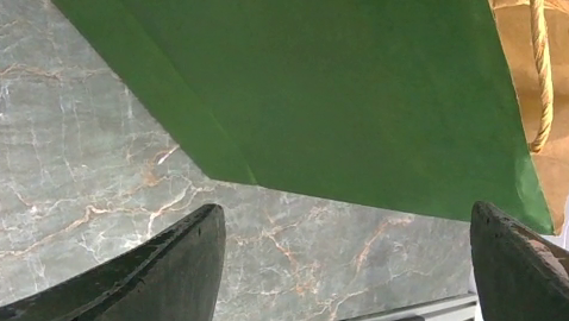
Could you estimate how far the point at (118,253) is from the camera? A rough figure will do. Roughly 38 cm from the viewpoint.
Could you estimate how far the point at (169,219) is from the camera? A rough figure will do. 40 cm.
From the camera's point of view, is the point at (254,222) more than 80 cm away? No.
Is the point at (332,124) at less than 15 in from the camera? Yes.
